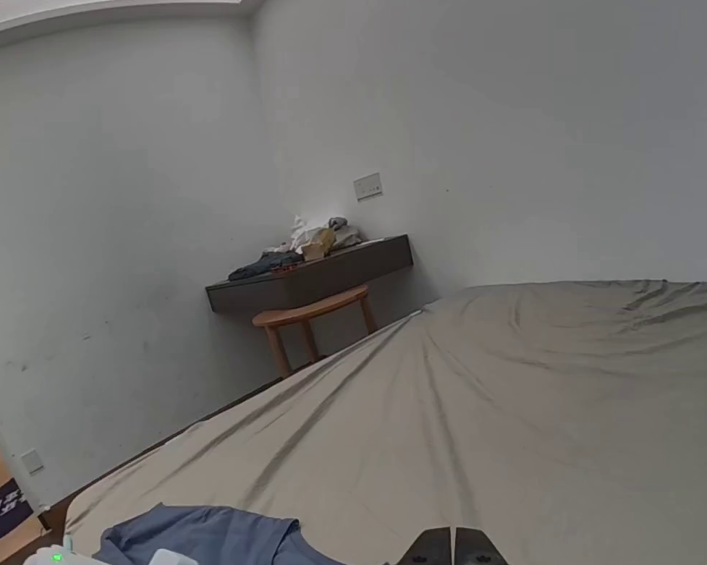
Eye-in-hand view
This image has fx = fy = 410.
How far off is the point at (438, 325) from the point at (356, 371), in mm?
It comes to 316 mm.
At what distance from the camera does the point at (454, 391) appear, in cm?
71.7 cm.
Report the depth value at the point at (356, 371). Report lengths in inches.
Maybe 38.0 in.
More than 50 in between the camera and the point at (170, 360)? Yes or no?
yes
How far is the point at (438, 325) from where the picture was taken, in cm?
About 115.2 cm.
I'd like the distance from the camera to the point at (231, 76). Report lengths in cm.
Roughly 225.8 cm.
